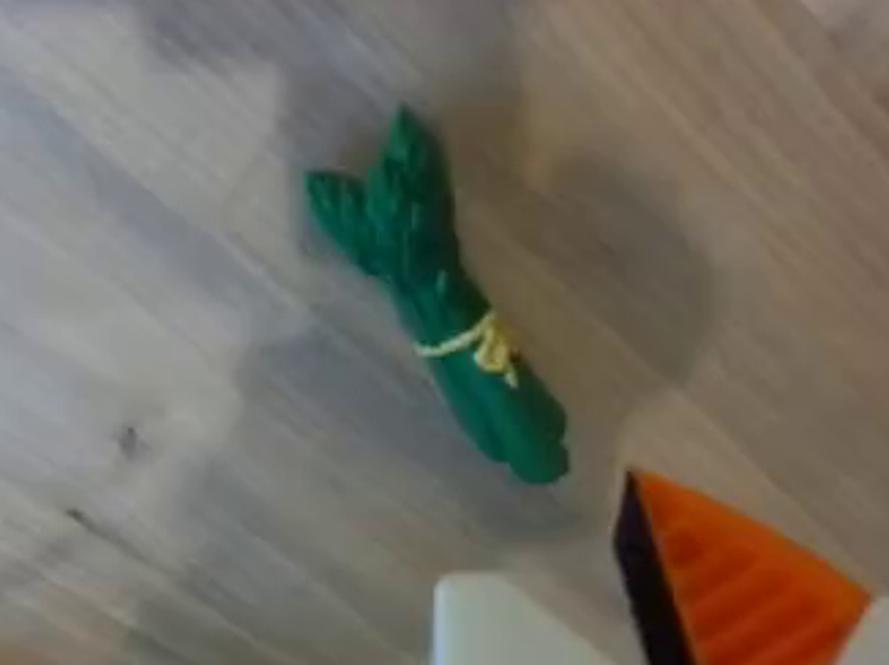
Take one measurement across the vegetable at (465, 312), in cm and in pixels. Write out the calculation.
True span ~ 9.7 cm
Opposite edges: (366, 166), (569, 463)
Span in pixels = sqrt((569 - 366)**2 + (463 - 166)**2) = 360 px
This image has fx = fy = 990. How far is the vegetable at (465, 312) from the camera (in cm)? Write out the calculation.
Distance from the camera = focal length * true span / span in pixels = 990 * 9.7 / 360 = 26.7 cm
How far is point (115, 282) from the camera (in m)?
0.256
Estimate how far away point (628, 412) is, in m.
0.296
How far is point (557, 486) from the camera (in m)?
0.303
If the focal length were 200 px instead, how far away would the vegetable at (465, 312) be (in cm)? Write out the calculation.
Distance from the camera = focal length * true span / span in pixels = 200 * 9.7 / 360 = 5.4 cm
